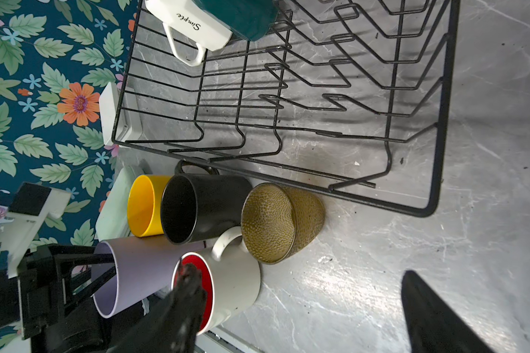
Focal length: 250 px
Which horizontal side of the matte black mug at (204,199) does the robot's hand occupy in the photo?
right
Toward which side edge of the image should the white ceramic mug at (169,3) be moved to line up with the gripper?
right
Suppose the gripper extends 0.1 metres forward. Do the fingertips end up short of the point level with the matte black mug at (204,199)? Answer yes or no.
Yes
